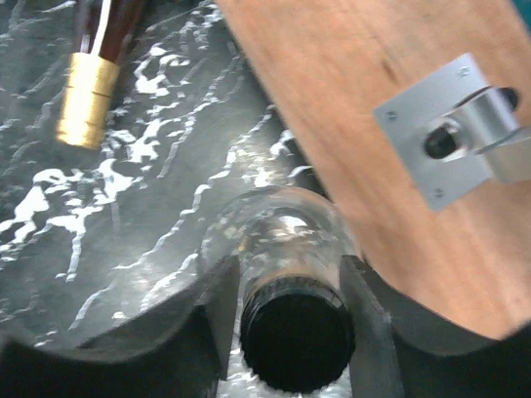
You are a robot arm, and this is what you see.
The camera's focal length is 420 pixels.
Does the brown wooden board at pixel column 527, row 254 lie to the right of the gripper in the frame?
yep

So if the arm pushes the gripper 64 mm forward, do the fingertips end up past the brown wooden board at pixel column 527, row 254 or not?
nope

